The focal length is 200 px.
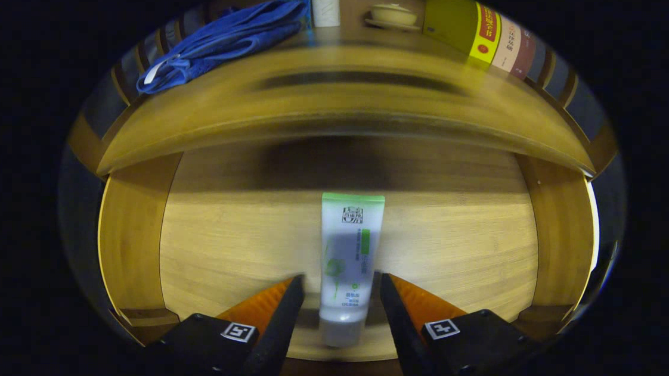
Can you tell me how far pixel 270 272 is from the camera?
5.62 inches

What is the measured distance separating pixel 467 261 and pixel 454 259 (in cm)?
1.5

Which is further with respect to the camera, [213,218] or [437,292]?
[213,218]

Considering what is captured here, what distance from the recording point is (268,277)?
14.1 centimetres

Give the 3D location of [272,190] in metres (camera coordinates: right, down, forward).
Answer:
(-0.056, 0.002, 0.171)

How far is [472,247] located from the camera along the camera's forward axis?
0.136 metres

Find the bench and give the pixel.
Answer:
[348,111]

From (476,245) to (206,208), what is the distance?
268mm

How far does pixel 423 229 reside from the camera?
0.485 ft

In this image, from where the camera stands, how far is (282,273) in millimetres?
142

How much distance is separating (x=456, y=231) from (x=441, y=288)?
5.9 centimetres

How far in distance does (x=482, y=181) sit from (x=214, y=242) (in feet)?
0.907

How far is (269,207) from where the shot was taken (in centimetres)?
16.5

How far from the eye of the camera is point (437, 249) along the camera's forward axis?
14.0 cm

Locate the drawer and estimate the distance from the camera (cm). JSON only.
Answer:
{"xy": [223, 245], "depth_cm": 15.4}

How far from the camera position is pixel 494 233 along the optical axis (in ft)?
0.453

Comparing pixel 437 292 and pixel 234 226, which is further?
pixel 234 226

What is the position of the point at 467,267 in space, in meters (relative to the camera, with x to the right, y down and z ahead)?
(0.118, 0.078, 0.130)

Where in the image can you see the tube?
(348, 251)
